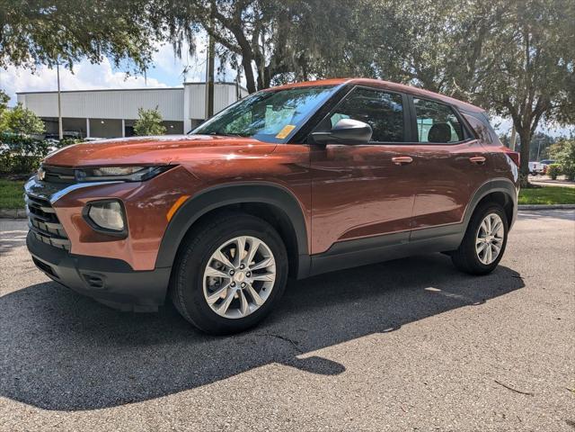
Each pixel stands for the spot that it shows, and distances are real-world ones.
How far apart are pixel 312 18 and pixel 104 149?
9726mm

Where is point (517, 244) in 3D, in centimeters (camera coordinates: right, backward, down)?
(362, -692, 44)

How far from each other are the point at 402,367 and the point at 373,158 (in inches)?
64.0

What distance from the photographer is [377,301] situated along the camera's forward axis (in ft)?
13.0

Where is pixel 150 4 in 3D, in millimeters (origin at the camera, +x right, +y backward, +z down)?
(-3623, -11641, -5571)

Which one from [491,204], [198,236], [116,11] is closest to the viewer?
[198,236]

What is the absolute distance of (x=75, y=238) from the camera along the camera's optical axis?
2.62 meters

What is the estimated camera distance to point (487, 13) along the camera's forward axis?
51.9 feet

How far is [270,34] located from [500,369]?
11605 millimetres

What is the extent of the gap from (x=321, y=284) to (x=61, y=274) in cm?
238

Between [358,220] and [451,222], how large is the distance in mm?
1330

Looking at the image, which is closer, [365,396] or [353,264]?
[365,396]

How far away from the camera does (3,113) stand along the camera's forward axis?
14344 mm

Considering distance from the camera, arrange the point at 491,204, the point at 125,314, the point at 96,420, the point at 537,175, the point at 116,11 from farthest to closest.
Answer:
the point at 537,175
the point at 116,11
the point at 491,204
the point at 125,314
the point at 96,420

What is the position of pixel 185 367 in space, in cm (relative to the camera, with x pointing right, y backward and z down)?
(-61, -262, 90)

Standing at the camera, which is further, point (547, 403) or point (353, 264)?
point (353, 264)

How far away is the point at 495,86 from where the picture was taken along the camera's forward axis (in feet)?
57.0

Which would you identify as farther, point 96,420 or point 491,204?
point 491,204

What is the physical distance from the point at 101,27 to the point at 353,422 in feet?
38.2

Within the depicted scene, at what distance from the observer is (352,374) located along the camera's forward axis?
2.65 m

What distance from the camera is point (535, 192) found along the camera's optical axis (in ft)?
60.8

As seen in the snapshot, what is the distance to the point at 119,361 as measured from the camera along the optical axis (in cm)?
266

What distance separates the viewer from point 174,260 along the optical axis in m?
2.81
